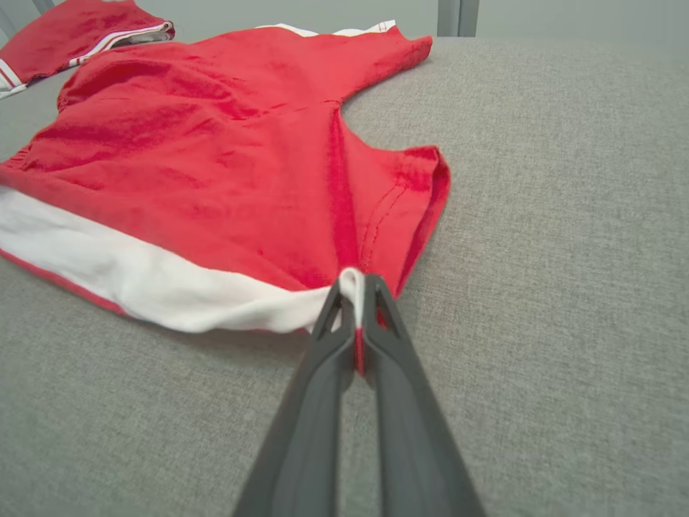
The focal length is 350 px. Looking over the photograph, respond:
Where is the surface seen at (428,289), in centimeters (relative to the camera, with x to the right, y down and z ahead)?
(3.5, 1.3, 14.6)

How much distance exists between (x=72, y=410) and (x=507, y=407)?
17.3cm

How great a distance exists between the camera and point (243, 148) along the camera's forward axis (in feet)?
0.660

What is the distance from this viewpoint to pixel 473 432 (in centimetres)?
11.5

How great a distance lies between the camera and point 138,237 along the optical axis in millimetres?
162

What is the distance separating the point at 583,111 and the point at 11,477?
34.4 centimetres

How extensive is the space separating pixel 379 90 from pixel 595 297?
7.65 inches

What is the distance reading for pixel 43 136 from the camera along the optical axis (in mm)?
230

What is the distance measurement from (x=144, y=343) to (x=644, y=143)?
0.884ft

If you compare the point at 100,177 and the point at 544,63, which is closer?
the point at 100,177

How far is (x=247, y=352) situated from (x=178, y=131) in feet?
0.523

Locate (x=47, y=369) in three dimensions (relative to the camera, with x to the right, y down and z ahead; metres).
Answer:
(-0.137, 0.051, 0.158)

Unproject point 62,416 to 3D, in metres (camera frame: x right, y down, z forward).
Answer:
(-0.120, 0.067, 0.145)

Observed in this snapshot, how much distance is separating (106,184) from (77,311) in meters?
0.078

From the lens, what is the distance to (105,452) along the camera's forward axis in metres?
0.134

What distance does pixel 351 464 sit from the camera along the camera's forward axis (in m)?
0.115

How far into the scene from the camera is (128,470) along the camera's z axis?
0.424 feet

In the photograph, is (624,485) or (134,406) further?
(134,406)

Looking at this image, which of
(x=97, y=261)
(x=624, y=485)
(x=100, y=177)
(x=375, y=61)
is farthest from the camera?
(x=375, y=61)

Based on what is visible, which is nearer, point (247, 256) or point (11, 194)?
point (247, 256)

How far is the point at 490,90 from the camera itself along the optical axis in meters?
0.235

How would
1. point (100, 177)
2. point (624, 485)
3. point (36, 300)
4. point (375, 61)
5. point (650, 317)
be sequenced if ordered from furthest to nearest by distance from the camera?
point (375, 61) → point (100, 177) → point (36, 300) → point (650, 317) → point (624, 485)

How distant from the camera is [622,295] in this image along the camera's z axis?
0.436 feet
